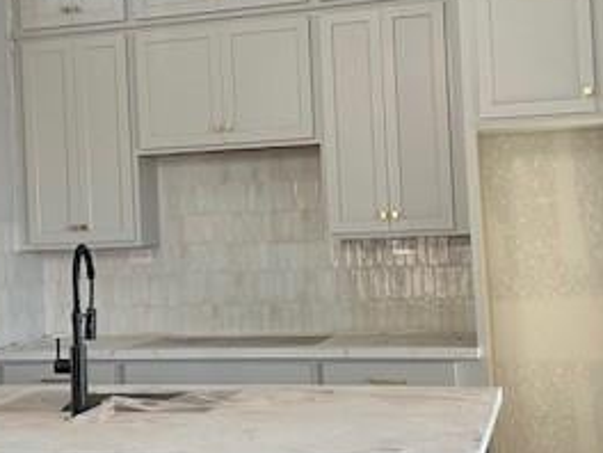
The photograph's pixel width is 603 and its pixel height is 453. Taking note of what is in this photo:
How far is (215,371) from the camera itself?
434 centimetres

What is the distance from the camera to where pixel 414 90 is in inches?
171

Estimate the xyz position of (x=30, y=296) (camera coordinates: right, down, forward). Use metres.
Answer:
(-1.23, 0.32, 4.96)

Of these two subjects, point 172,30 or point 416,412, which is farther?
point 172,30

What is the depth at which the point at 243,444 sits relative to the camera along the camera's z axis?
7.77 feet

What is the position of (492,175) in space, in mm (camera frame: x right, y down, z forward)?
(780, -214, 4624)

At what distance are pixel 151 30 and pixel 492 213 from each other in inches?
63.5

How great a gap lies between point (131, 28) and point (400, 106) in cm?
121

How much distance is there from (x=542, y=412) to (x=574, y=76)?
1431mm

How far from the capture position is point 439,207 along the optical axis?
170 inches

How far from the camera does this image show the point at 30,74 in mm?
4782

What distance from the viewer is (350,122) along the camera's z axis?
4414mm

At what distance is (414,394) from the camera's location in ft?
9.73

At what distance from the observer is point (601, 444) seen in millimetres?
4548

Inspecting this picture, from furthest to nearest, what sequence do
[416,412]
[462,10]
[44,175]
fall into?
[44,175] > [462,10] > [416,412]

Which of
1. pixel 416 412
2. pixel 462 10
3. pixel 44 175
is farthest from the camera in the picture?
pixel 44 175

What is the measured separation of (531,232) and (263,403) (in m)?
2.04

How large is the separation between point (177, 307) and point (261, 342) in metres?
0.59

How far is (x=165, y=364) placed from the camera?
173 inches

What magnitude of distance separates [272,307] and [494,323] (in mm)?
943

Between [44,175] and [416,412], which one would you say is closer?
[416,412]

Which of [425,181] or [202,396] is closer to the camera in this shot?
[202,396]

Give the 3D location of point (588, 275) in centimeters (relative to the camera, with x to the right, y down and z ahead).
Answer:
(114, 19, 455)
